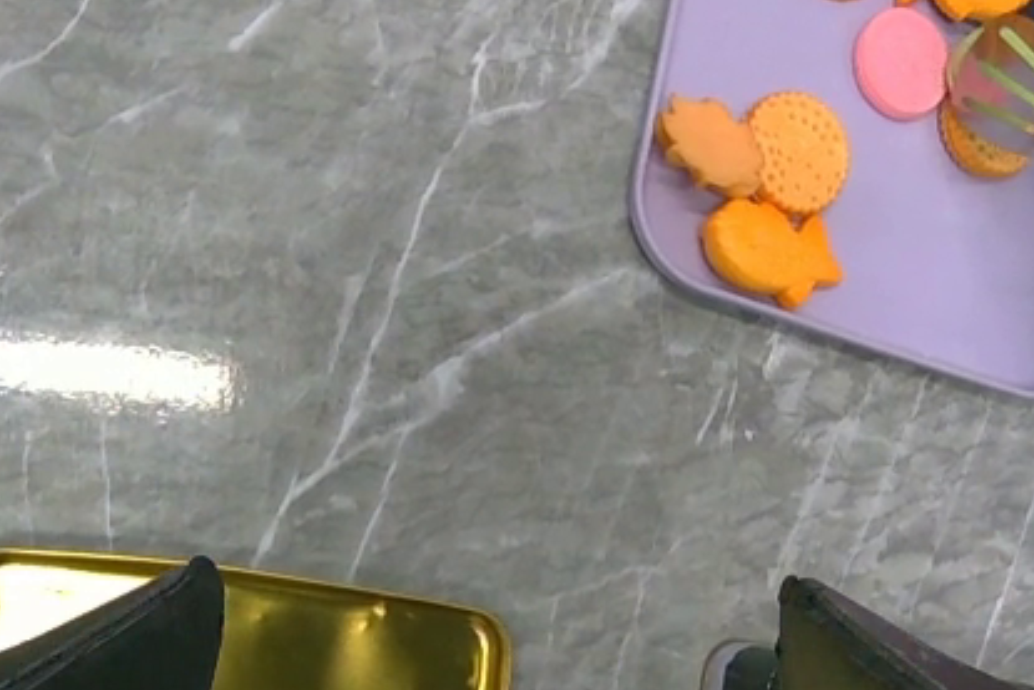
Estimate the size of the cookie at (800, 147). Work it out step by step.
Real size ≈ 4.9 cm
Edge pixels: (791, 93), (812, 216)
Size in the image = √((812 - 791)² + (216 - 93)²) = 125 px
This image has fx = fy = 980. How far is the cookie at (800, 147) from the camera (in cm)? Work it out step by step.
Distance from the camera = focal length · real size / size in the image = 980 · 4.9 / 125 = 38.4 cm
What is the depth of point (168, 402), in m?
0.312
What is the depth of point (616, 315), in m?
0.363
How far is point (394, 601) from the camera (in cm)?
32.5
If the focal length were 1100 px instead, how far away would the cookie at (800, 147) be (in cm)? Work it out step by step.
Distance from the camera = focal length · real size / size in the image = 1100 · 4.9 / 125 = 43.1 cm
